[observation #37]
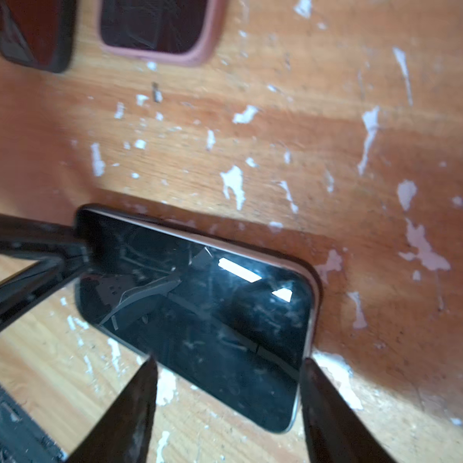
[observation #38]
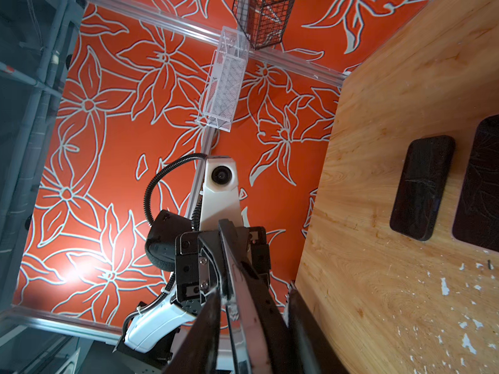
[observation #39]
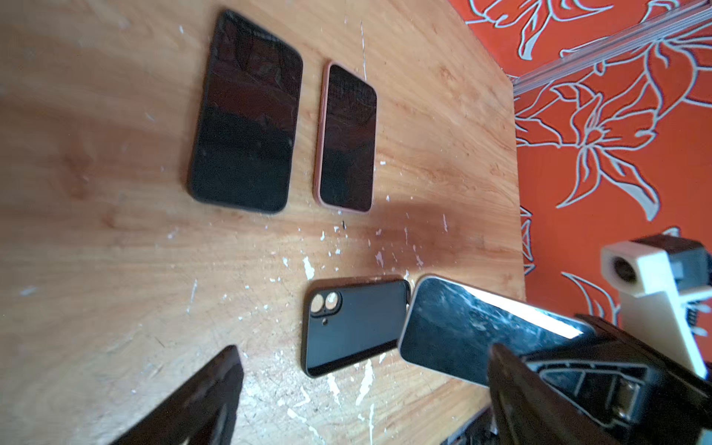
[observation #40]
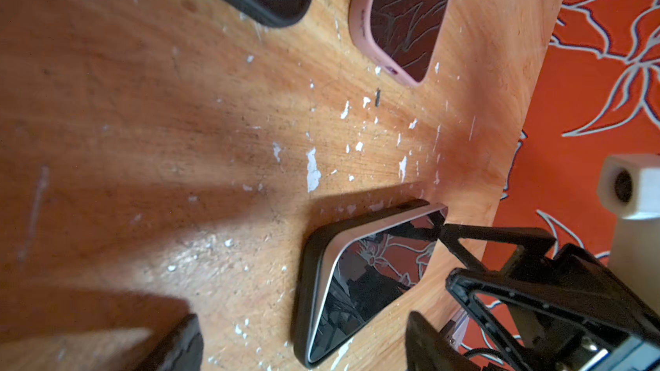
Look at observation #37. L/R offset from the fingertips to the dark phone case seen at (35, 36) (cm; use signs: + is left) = 12.0
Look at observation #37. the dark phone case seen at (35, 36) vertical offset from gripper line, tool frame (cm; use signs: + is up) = 11.3
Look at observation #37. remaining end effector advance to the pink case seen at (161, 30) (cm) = 8.7
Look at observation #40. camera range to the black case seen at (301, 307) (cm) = 13.2
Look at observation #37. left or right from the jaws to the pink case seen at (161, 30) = left
